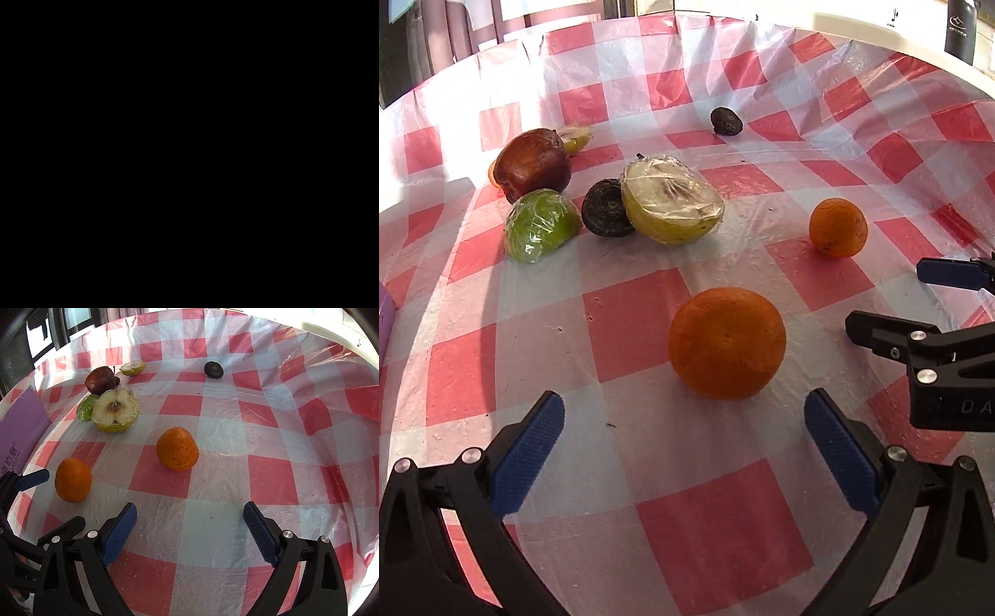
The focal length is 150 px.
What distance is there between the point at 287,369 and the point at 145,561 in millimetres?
332

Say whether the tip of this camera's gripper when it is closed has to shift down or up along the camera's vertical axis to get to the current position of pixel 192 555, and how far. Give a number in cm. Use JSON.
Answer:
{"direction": "down", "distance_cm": 3.3}

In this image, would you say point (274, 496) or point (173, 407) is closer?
point (274, 496)

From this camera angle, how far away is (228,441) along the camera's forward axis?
0.526 feet

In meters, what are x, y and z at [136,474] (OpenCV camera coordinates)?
(-0.054, 0.008, 0.139)

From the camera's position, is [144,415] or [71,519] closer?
[71,519]

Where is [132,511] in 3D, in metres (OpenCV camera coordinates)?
(-0.046, 0.036, 0.105)

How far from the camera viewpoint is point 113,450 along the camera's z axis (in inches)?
6.19

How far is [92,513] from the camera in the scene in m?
0.115

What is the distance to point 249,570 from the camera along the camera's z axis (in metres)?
0.088

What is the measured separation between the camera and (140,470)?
142 mm

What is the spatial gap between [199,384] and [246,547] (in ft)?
0.853

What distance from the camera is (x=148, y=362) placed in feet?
0.980

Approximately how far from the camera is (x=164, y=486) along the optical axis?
0.132 m

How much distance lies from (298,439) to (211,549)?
183 mm

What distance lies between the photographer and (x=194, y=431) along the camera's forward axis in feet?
0.558

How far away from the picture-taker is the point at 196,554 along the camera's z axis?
0.099 m

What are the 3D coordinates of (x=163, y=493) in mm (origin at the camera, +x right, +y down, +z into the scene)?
(-24, 25, 128)

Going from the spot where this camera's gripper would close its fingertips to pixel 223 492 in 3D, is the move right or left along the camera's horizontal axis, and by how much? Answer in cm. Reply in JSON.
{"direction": "right", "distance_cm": 2.8}

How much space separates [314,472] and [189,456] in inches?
6.35

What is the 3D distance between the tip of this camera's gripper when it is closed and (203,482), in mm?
24

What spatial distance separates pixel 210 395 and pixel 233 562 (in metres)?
0.227

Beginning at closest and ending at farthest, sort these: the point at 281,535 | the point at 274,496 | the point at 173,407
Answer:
the point at 281,535 → the point at 274,496 → the point at 173,407

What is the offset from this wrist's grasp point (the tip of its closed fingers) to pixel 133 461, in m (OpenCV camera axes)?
(-0.062, -0.041, 0.018)

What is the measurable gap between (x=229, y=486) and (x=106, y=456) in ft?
0.460

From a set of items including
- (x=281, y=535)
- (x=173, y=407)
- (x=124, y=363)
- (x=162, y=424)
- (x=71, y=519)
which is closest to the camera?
(x=281, y=535)

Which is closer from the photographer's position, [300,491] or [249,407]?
[300,491]
